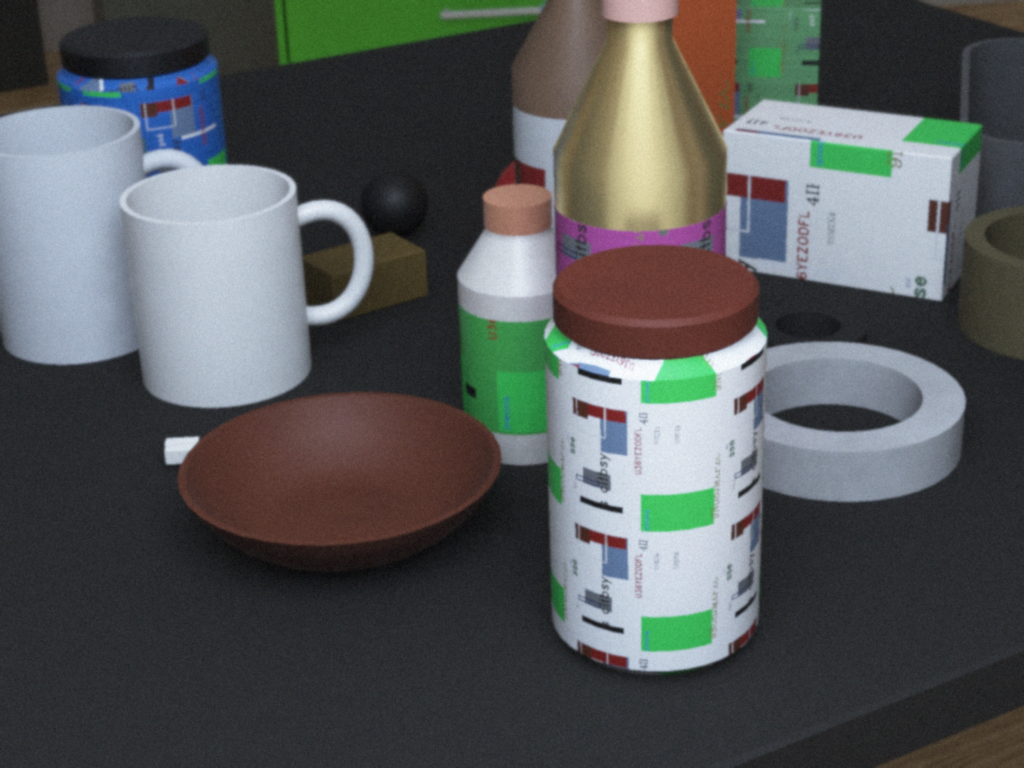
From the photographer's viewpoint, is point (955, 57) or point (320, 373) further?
point (955, 57)

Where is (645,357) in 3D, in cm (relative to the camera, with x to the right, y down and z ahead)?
(4.5, -0.9, 62.1)

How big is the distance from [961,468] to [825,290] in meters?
0.207

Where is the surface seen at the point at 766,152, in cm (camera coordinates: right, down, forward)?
(13.7, -12.5, 99.2)

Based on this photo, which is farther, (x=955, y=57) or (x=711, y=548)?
(x=955, y=57)

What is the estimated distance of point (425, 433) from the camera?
815 millimetres

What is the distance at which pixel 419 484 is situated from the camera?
803 mm

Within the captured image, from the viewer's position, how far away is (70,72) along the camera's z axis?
1011 mm

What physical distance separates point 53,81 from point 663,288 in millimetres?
3465

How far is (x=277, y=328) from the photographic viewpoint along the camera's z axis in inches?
35.06

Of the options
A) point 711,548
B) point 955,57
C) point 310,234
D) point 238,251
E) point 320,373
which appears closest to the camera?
point 711,548

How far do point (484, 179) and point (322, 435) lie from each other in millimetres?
395

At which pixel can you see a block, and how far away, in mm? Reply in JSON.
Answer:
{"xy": [388, 280], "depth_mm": 990}

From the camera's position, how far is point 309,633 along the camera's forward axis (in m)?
0.712

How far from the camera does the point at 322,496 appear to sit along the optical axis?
2.629 ft

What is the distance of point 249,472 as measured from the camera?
80.1cm

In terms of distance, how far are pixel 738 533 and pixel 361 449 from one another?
22.0 centimetres

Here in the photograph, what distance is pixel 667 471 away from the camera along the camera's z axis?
635mm
